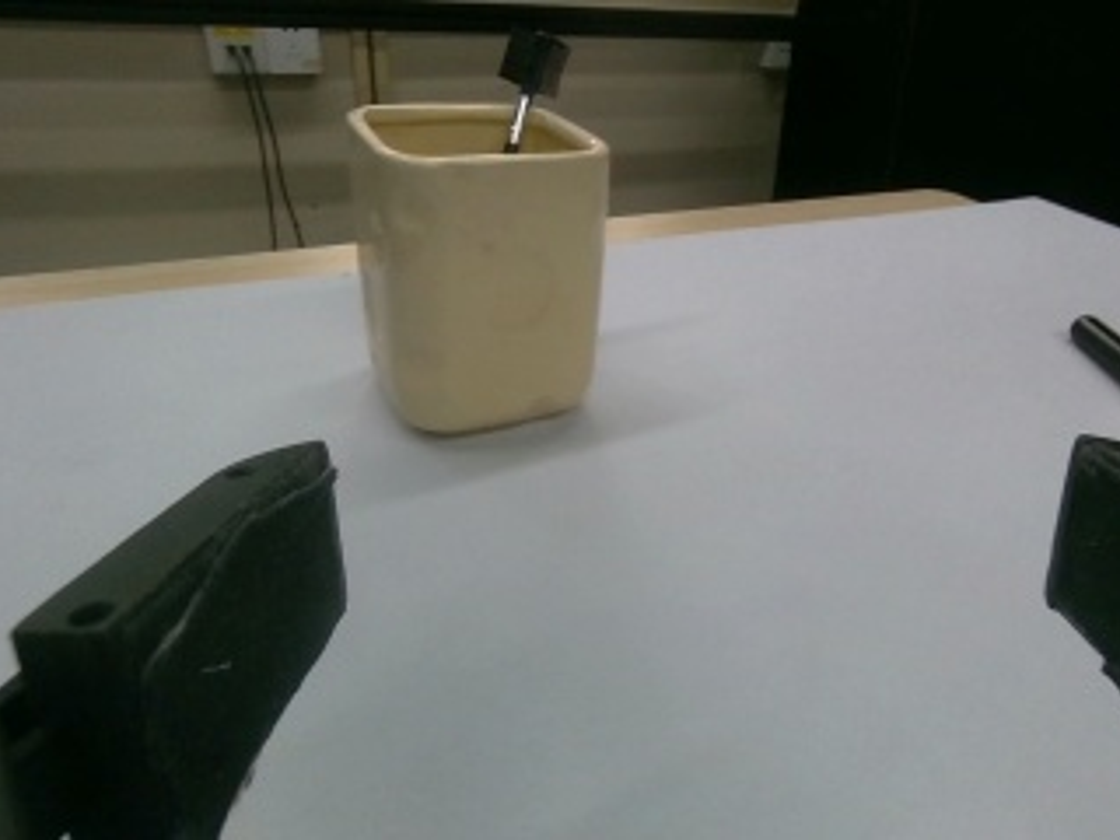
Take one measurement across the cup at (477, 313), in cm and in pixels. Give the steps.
Real size ≈ 13.2 cm
Endpoints: (477, 106), (477, 428)
Size in pixels = 428 - 106 = 322 px
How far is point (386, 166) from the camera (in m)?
0.238
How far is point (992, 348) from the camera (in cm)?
41.0
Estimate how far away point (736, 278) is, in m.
0.462
